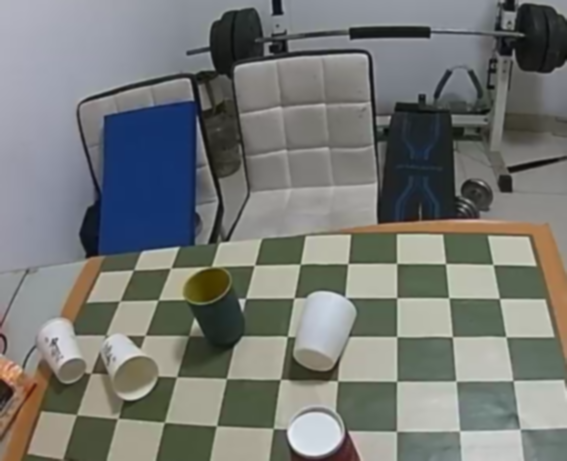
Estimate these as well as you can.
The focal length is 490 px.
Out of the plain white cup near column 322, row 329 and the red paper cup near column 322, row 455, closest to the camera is the red paper cup.
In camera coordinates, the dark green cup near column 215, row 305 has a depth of 66.9 centimetres.
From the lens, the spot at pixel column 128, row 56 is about 159.7 centimetres away.
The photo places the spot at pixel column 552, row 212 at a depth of 191.0 centimetres.
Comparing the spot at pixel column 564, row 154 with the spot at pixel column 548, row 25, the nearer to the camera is the spot at pixel column 548, row 25.
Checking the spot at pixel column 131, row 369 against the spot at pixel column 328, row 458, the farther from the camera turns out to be the spot at pixel column 131, row 369.
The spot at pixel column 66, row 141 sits 126.1 centimetres from the camera.
